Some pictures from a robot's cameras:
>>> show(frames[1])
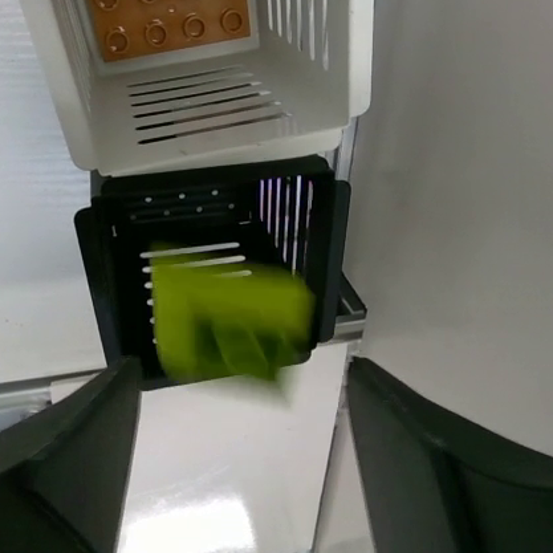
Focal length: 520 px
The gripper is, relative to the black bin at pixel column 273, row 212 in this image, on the left.
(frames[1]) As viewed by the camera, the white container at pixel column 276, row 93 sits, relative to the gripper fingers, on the right.
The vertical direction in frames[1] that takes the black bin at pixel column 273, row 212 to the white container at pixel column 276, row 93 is up.
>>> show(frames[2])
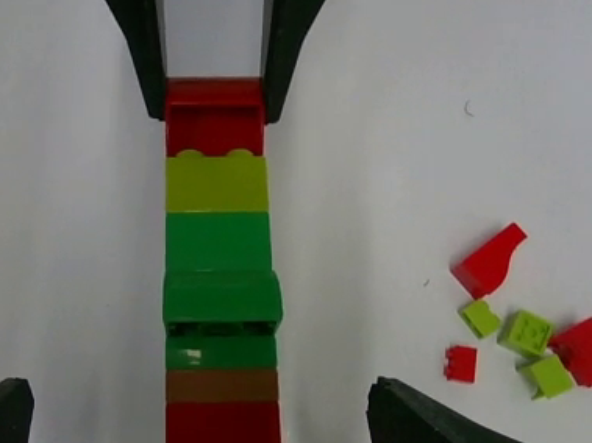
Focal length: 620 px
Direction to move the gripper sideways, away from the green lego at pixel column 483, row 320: left.
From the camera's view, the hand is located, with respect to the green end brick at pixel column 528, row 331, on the left.
